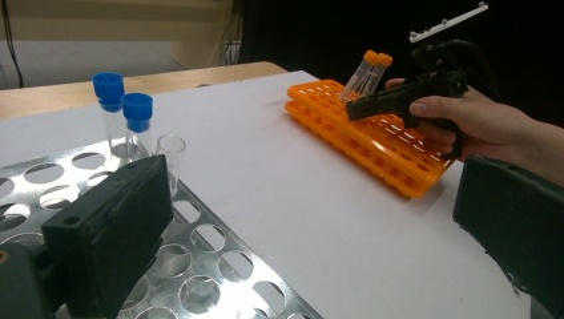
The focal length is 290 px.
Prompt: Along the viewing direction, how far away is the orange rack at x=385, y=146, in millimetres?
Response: 366 mm from the camera.

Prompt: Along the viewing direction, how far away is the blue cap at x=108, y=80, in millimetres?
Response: 167 mm from the camera.

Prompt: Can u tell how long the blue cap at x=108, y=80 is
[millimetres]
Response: It measures roughly 21 mm.

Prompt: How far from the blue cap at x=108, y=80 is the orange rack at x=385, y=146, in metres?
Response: About 0.307 m apart.

